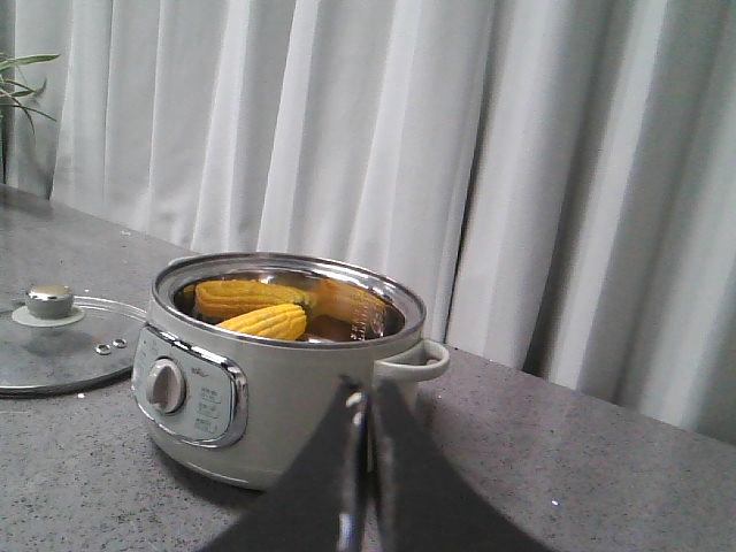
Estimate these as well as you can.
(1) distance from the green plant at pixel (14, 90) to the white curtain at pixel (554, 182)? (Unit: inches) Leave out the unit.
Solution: 48.0
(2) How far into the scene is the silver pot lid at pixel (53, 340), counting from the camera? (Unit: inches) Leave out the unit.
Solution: 24.5
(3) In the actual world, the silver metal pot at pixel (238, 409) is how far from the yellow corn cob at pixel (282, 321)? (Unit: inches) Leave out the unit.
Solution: 5.5
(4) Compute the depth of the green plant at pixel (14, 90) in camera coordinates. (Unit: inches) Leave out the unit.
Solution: 50.5
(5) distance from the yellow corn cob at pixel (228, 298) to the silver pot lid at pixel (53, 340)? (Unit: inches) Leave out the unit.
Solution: 8.8
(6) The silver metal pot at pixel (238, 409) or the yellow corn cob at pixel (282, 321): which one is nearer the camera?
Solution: silver metal pot
